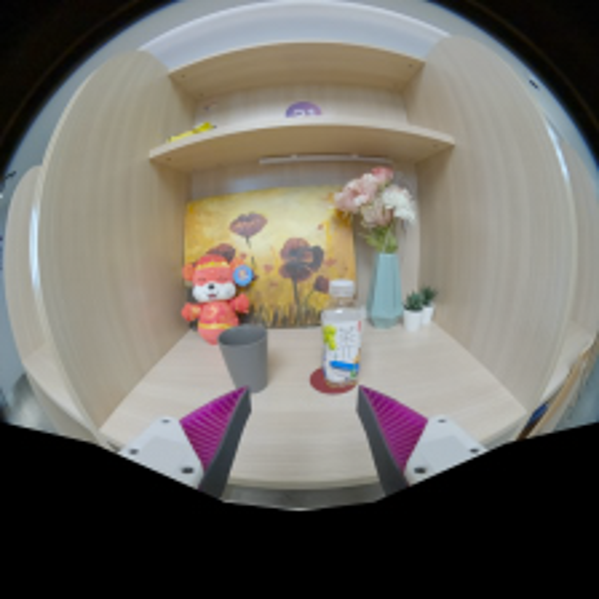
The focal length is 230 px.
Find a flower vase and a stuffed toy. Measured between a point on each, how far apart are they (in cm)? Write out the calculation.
Flower vase: at (386, 306), depth ≈ 58.3 cm
Stuffed toy: at (212, 276), depth ≈ 55.0 cm
Difference in the image plane ≈ 44.8 cm
Depth difference = 58.3 - 55.0 = 3.3 cm
Total distance = sqrt(difference in the image plane^2 + depth difference^2) = sqrt(44.8^2 + 3.3^2) = 44.9 cm
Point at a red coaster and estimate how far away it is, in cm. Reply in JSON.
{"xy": [316, 378], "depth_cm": 42.0}
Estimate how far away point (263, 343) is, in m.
0.365
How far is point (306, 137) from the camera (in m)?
0.463
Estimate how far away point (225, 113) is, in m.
0.570
